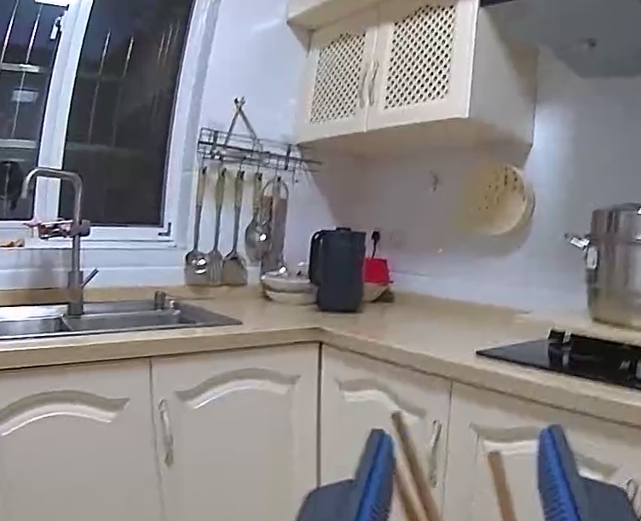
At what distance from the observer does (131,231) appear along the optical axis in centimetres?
145.6

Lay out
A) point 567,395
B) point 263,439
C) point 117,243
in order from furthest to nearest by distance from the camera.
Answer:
point 117,243, point 263,439, point 567,395

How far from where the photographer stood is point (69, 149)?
4.462 ft

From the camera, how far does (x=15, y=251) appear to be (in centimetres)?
121.8

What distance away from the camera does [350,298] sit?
4.533 ft

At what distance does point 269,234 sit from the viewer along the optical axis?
1662 mm

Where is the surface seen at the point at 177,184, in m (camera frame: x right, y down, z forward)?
(-0.436, -0.228, 1.533)

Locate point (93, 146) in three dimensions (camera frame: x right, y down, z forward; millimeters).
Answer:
(-674, -333, 1402)

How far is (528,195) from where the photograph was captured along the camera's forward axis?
1.332 m

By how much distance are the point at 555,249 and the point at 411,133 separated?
50.6cm

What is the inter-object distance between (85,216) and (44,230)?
0.929ft

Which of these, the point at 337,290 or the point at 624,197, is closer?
the point at 624,197

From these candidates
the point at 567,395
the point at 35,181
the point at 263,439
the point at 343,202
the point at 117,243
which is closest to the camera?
the point at 567,395

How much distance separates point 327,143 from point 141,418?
1.044m

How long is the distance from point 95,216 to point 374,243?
936 millimetres

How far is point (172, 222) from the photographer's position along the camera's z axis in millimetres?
1532

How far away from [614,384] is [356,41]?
48.71 inches

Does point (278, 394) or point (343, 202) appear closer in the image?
point (278, 394)

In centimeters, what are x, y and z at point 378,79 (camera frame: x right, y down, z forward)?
(14.2, -51.2, 142.4)

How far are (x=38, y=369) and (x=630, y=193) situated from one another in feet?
4.357

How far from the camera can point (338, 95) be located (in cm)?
155.8

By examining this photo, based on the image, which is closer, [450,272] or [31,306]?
[31,306]

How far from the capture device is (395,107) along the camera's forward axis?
4.463 feet
